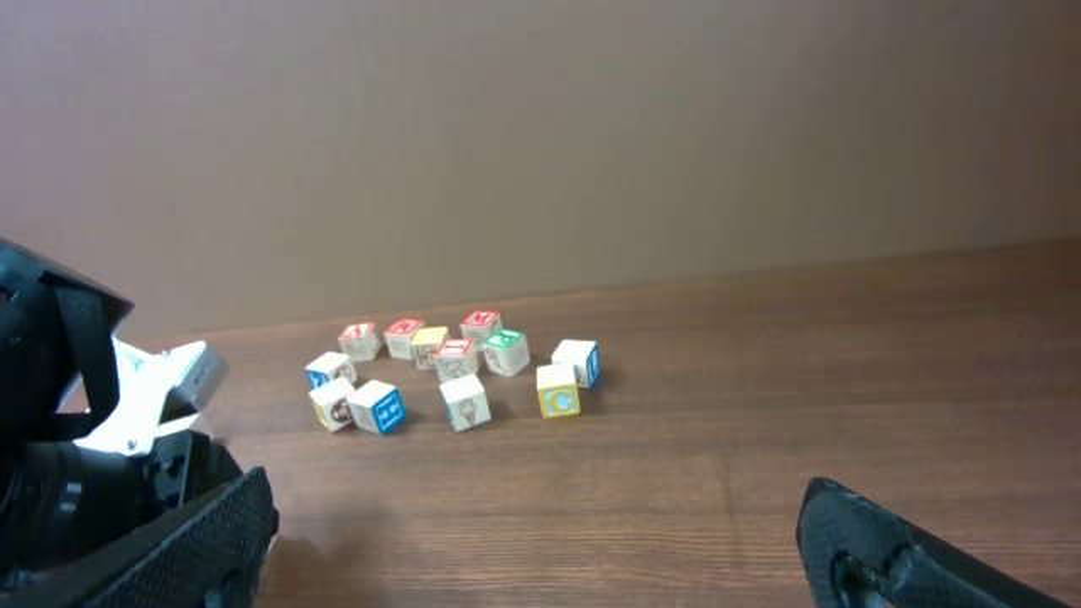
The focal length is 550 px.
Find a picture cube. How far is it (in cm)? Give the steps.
Pixel: (463, 390)
Edges: (459, 379), (473, 426)
Apparent size = √((473 - 459)² + (426 - 379)²) = 49 px
True size ≈ 3.8 cm
Distance from the camera = focal length · true size / apparent size = 550 · 3.8 / 49 = 42.7 cm
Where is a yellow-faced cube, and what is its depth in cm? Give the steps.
Pixel: (558, 387)
Edges: (554, 365), (561, 416)
Apparent size = √((561 - 554)² + (416 - 365)²) = 51 px
True size ≈ 3.9 cm
Distance from the camera = focal length · true size / apparent size = 550 · 3.9 / 51 = 42.1 cm
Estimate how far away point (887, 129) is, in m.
0.529
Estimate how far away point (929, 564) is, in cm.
6.5
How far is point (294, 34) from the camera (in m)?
0.542
